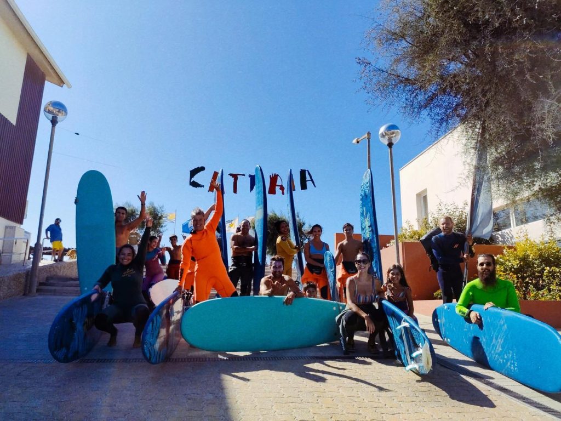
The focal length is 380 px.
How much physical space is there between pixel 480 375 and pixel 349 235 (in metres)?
2.66

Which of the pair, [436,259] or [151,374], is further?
[436,259]

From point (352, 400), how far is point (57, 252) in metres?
13.1

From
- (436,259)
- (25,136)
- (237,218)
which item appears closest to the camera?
(436,259)

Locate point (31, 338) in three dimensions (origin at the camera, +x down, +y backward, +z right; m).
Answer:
(1.52, -4.54, -2.96)

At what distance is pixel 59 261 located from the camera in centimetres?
1125

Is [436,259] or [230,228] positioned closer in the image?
[436,259]

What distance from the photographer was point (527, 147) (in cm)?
504

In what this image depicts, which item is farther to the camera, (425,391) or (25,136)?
(25,136)

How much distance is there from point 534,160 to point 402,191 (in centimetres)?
1097

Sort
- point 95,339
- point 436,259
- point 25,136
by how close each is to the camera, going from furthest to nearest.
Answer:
1. point 25,136
2. point 436,259
3. point 95,339

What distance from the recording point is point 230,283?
480cm

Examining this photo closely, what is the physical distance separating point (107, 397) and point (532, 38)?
19.2 feet

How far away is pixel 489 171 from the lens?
5.61m

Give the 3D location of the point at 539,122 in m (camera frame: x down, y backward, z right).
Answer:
(-1.06, -4.61, 3.13)

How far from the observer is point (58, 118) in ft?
26.7

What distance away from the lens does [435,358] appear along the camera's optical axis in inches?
121

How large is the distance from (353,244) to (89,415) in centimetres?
401

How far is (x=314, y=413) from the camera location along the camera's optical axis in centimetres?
259

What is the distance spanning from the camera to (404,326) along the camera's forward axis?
3459 millimetres

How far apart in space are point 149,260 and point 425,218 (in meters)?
9.17

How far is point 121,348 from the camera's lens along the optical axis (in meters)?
4.30

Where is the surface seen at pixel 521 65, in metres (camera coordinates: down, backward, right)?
(-1.81, -4.77, 3.01)
